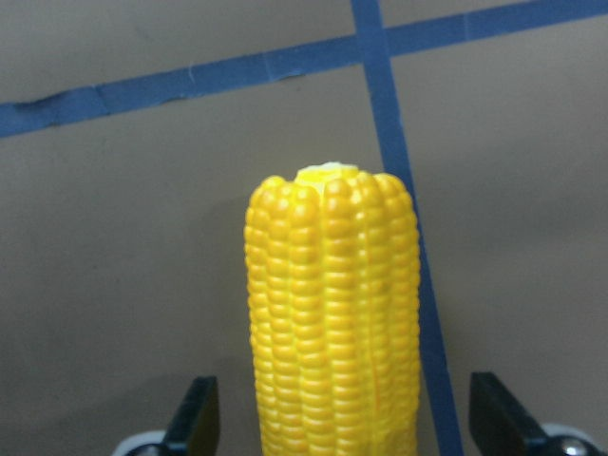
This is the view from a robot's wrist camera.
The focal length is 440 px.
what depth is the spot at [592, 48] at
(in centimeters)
16.1
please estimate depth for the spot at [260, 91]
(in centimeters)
14.7
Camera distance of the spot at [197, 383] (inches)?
5.5
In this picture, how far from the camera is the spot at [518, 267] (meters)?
0.169
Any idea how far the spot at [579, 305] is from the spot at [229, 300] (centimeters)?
13.8
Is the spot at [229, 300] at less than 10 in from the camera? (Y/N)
Y.
